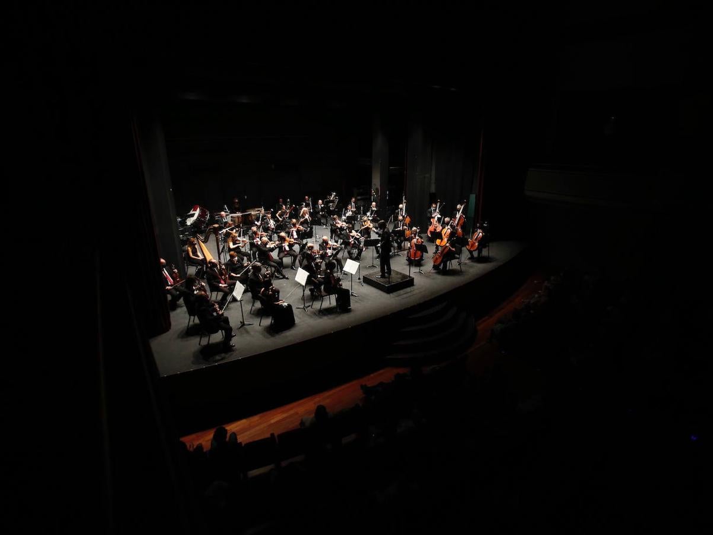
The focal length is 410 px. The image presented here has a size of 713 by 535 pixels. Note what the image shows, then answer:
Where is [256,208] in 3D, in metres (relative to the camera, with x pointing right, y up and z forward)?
(-3.75, 2.23, 15.45)

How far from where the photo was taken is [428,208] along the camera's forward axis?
1377 centimetres

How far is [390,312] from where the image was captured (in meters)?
7.24

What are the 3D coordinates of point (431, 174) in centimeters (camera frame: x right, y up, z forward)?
(248, 309, 1356)

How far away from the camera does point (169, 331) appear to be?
22.1 ft

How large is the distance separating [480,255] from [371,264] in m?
2.82

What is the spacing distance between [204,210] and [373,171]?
5804 mm

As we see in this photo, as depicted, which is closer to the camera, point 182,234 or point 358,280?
point 358,280

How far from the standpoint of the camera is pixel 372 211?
1211 centimetres

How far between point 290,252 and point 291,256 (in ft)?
2.65

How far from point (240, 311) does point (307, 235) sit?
4.34 m

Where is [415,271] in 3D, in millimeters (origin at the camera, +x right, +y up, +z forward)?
(1391, -105, 9598)

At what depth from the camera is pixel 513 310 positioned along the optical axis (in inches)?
366

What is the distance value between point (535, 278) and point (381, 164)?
626cm

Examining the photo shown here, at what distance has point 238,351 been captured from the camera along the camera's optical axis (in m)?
6.01

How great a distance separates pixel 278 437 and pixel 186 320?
454 cm

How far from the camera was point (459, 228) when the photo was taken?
10976 millimetres

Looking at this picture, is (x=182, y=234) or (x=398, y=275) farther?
(x=182, y=234)

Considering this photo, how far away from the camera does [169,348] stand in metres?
6.16

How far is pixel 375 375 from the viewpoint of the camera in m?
6.87
